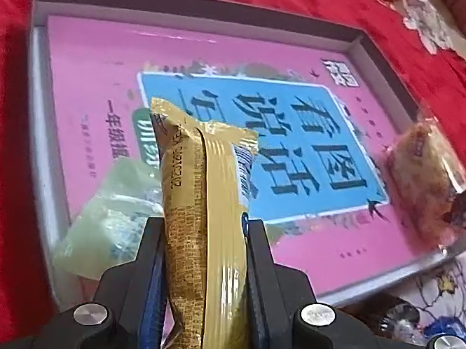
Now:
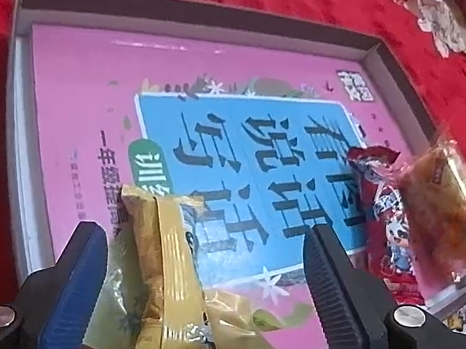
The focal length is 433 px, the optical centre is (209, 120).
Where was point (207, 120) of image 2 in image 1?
[201, 95]
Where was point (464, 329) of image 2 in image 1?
[455, 293]
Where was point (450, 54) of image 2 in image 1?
[437, 51]
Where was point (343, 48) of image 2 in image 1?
[328, 39]
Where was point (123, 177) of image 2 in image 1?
[128, 137]
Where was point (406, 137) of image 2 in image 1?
[391, 117]
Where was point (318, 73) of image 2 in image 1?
[305, 61]
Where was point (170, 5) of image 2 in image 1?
out of view
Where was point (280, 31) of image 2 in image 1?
[268, 23]
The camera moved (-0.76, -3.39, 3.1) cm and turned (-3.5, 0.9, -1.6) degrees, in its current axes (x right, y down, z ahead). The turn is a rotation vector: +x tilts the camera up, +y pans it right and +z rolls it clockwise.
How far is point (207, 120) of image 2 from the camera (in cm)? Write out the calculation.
Match in image 1: (201, 95)
Lens distortion: small
Without the rotation = (201, 95) rotated by (3.5, -0.9, 1.6) degrees = (195, 68)
Disparity in y = 68 - 120 = -52 px
Pixels from centre = 68 - 120 = -52 px
Depth = (focal length * move down - pixels from centre * move ahead) / disparity = (433 * (-3.39) - (-52) * 3.1) / (-52) = (-1467.87 - (-161.2)) / (-52) = -1306.67 / (-52) = 25.1 cm
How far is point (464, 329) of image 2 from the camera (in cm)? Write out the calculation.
Match in image 1: (455, 293)
Lens distortion: too large to triangulate
Estimated depth: about 24.6 cm
